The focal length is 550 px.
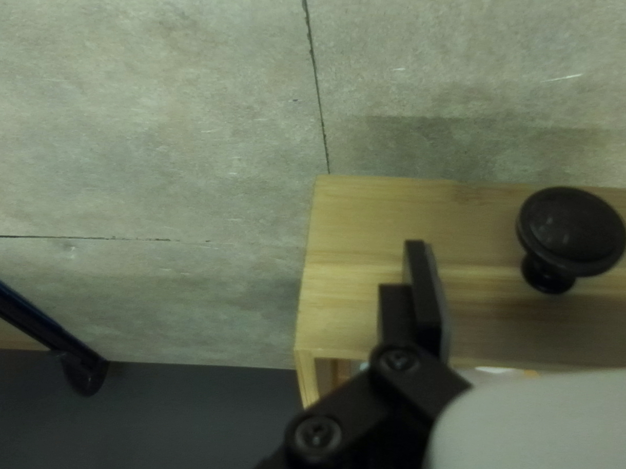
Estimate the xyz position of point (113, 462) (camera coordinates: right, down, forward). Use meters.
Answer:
(-0.236, 0.271, 0.666)

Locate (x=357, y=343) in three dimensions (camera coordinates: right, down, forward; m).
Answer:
(0.014, 0.034, 0.170)

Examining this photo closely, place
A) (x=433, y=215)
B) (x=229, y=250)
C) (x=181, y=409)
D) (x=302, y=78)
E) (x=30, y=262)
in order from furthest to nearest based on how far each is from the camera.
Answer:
(x=181, y=409)
(x=30, y=262)
(x=229, y=250)
(x=302, y=78)
(x=433, y=215)

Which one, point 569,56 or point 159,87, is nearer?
point 569,56

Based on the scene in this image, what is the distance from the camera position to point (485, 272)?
0.179 meters

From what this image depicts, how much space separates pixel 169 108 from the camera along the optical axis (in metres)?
0.283

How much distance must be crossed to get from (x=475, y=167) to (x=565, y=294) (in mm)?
136

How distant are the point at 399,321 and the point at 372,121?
17.2 centimetres

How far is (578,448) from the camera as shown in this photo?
67 mm

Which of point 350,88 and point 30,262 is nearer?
point 350,88

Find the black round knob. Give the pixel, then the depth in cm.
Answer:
(571, 233), 15.6 cm

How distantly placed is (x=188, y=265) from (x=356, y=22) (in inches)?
10.52

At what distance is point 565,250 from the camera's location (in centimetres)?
15.4

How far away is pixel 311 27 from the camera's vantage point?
0.230 metres

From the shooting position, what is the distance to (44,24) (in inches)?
9.68

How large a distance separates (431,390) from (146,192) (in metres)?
0.292

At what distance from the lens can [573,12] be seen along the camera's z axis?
0.209 m

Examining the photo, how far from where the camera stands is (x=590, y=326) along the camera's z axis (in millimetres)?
167
